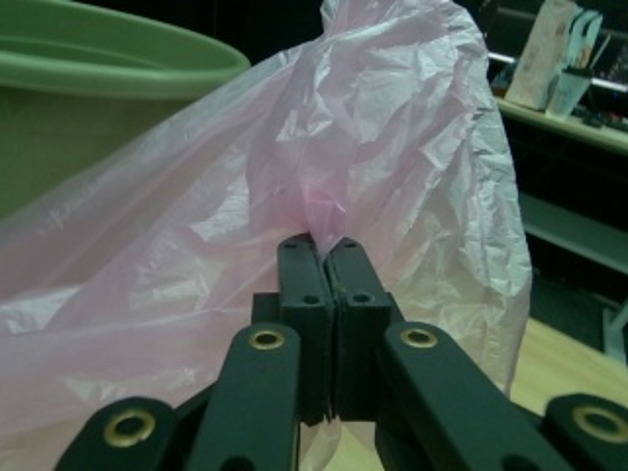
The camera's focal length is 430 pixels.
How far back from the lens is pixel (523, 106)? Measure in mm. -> 1408 mm.
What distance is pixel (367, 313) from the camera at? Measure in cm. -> 7.6 cm.
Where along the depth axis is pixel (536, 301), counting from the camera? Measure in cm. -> 189.2 cm.
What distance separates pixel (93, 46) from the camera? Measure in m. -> 0.327 m.
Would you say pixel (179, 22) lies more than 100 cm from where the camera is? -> Yep.
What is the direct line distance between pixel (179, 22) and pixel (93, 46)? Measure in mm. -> 1263 mm.
